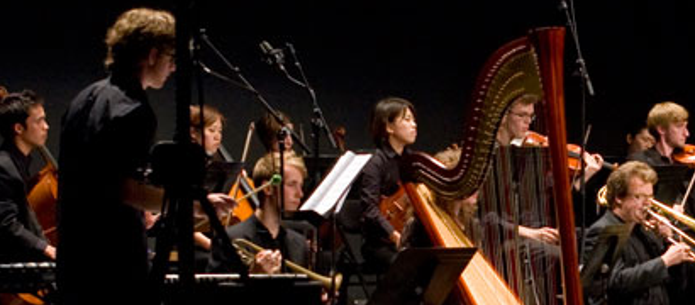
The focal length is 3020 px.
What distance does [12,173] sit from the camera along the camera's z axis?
13188 millimetres

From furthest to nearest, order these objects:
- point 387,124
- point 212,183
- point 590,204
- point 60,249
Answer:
1. point 590,204
2. point 387,124
3. point 212,183
4. point 60,249

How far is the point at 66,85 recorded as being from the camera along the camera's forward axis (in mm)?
18290

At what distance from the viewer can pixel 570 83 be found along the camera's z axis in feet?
74.7

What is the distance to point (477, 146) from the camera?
1089cm

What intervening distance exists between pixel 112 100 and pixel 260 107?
11.0m

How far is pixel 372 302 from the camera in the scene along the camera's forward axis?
445 inches

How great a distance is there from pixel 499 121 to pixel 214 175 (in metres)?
1.45

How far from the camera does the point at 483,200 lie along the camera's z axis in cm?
1159

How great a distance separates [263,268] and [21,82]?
21.2ft

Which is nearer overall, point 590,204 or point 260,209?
point 260,209

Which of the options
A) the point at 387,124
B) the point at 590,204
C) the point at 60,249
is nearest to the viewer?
the point at 60,249

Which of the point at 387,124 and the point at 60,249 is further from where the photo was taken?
the point at 387,124

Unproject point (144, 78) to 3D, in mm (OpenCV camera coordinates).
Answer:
(-597, -218, 8940)

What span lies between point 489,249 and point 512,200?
33.2 inches

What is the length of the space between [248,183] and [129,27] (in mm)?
5817

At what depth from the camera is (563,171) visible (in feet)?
34.0

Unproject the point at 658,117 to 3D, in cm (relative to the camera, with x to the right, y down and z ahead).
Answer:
(180, -20, 1740)

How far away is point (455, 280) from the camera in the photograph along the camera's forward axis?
37.2ft

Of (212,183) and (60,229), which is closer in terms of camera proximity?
(60,229)

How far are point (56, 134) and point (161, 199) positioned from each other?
9.80 meters

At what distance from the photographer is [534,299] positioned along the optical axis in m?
12.1

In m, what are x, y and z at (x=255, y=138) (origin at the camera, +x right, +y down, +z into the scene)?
(-0.59, -0.09, 19.40)
